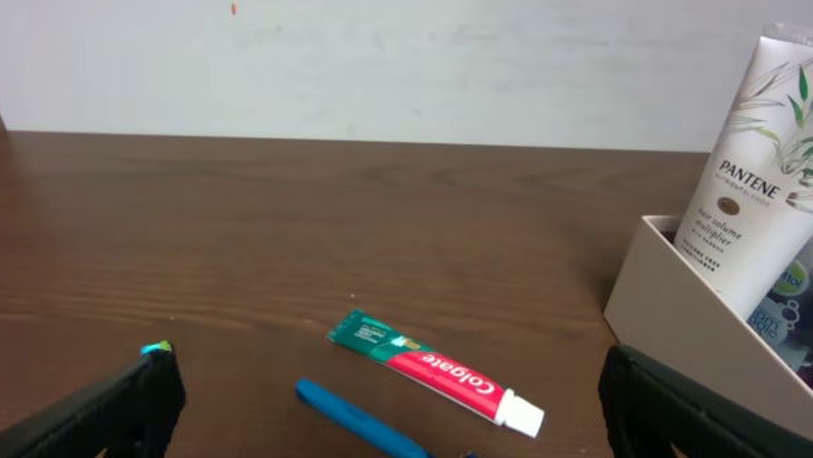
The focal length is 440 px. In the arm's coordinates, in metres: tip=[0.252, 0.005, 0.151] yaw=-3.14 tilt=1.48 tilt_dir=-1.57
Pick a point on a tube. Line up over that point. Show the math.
Tube: at (755, 172)
Where the gripper would land: below the image
Gap right in the image ~ 0.190 m
Gap up in the image ~ 0.139 m
Image right, in the arm's axes = (cos(yaw), sin(yaw)) = (cos(-3.14), sin(-3.14)) = (-1.000, -0.002)
Image up, in the arm's axes = (-sin(yaw), cos(yaw)) = (0.002, -1.000)
Move = gap right * image right + gap up * image up = 0.190 * (-1.000, -0.002) + 0.139 * (0.002, -1.000) = (-0.190, -0.139) m
Target = tip + move = (0.252, 0.005) + (-0.190, -0.139) = (0.062, -0.134) m
Length of the move = sqrt((-0.190)**2 + (-0.139)**2) = 0.235 m
Lined up already (within 0.02 m)? 0.235 >= 0.02, so no
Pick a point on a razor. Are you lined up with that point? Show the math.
Razor: at (356, 421)
Where the gripper would land: below the image
Gap right in the image ~ -0.008 m
Gap up in the image ~ 0.087 m
Image right, in the arm's axes = (cos(yaw), sin(yaw)) = (cos(-3.14), sin(-3.14)) = (-1.000, -0.002)
Image up, in the arm's axes = (-sin(yaw), cos(yaw)) = (0.002, -1.000)
Move = gap right * image right + gap up * image up = -0.008 * (-1.000, -0.002) + 0.087 * (0.002, -1.000) = (0.008, -0.087) m
Target = tip + move = (0.252, 0.005) + (0.008, -0.087) = (0.260, -0.082) m
Length of the move = sqrt(0.008**2 + (-0.087)**2) = 0.087 m
Lined up (within 0.02 m)? 0.087 >= 0.02, so no
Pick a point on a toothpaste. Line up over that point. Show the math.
Toothpaste: at (435, 371)
Where the gripper would land: below the image
Gap right in the image ~ 0.039 m
Gap up in the image ~ 0.121 m
Image right, in the arm's axes = (cos(yaw), sin(yaw)) = (cos(-3.14), sin(-3.14)) = (-1.000, -0.002)
Image up, in the arm's axes = (-sin(yaw), cos(yaw)) = (0.002, -1.000)
Move = gap right * image right + gap up * image up = 0.039 * (-1.000, -0.002) + 0.121 * (0.002, -1.000) = (-0.039, -0.121) m
Target = tip + move = (0.252, 0.005) + (-0.039, -0.121) = (0.213, -0.116) m
Length of the move = sqrt((-0.039)**2 + (-0.121)**2) = 0.127 m
Lined up already (within 0.02 m)? 0.127 >= 0.02, so no
